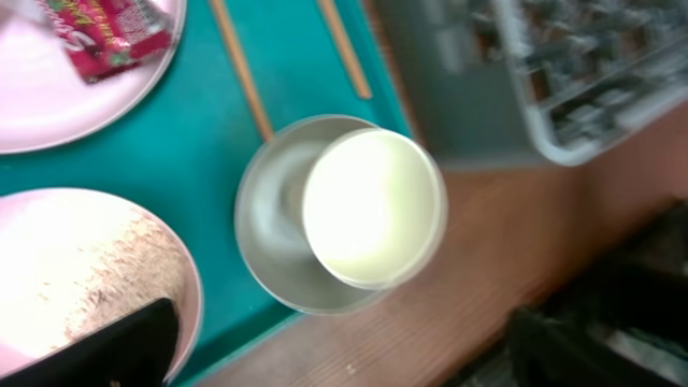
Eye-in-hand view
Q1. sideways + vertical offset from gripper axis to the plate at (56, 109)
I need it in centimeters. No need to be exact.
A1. left 16, up 3

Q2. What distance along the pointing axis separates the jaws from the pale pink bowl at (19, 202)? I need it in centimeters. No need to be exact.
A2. 7

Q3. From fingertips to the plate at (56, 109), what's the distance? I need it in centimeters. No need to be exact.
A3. 20

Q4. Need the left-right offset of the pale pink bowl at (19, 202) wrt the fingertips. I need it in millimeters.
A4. left 153

